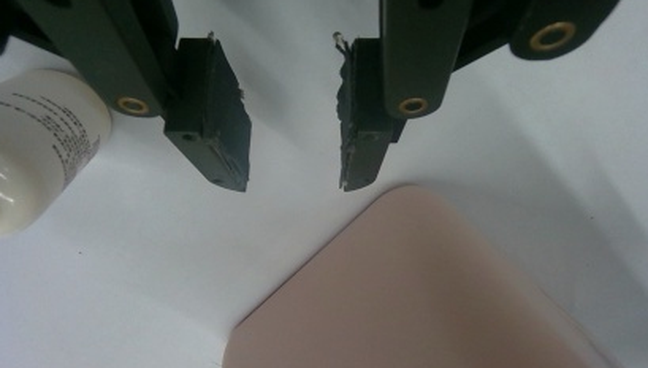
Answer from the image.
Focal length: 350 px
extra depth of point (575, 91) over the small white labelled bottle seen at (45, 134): 6.1cm
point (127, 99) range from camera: 6.6cm
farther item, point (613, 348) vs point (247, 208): point (613, 348)
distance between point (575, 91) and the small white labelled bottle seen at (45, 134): 19.4cm
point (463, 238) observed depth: 12.4cm
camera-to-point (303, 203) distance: 15.7cm
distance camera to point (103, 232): 14.8cm
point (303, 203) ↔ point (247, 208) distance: 2.5cm
